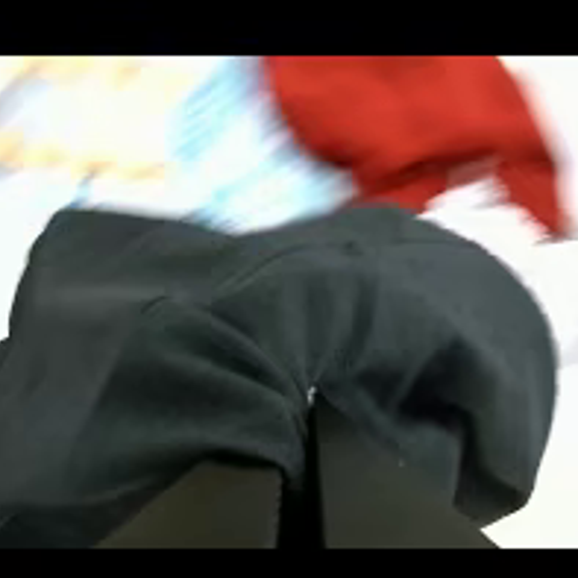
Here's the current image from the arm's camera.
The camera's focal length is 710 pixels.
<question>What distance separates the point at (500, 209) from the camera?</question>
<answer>65.5 cm</answer>
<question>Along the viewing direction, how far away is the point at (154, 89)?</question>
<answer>67.5 cm</answer>
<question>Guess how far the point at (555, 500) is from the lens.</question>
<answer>55.2 cm</answer>
